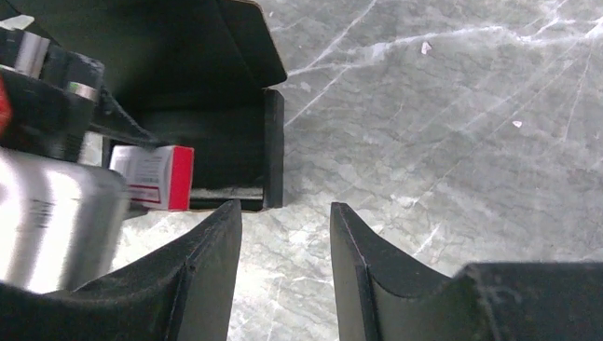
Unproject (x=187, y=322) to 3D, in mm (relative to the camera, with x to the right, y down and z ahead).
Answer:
(-22, 30, 79)

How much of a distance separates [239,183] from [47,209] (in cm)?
21.5

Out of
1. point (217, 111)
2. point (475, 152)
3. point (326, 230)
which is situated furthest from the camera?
point (217, 111)

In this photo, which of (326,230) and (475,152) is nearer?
(475,152)

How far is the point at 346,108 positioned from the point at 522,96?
11.3 centimetres

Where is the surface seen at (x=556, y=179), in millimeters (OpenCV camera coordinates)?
(158, 5, 248)

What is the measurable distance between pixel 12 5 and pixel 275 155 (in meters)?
0.173

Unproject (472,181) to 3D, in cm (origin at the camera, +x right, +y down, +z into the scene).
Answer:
(11.0, 0.7, 26.0)

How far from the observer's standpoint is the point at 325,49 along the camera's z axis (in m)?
0.288

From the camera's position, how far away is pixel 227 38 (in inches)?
8.97

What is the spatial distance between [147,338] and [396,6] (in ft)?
0.895

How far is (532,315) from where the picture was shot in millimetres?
32

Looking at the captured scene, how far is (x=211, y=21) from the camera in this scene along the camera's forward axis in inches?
8.55

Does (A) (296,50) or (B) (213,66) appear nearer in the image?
(B) (213,66)

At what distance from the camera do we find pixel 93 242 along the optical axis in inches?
3.78

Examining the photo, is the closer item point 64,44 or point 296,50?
point 64,44

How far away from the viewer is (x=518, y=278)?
0.034m

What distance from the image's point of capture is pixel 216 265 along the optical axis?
0.105 meters

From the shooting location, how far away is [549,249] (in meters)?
0.248

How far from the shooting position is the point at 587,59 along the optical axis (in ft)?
0.810

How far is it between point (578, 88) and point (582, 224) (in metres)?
0.083

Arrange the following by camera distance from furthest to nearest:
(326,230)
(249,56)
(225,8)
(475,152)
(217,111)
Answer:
(217,111)
(326,230)
(475,152)
(249,56)
(225,8)

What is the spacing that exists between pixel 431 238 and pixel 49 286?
8.94 inches
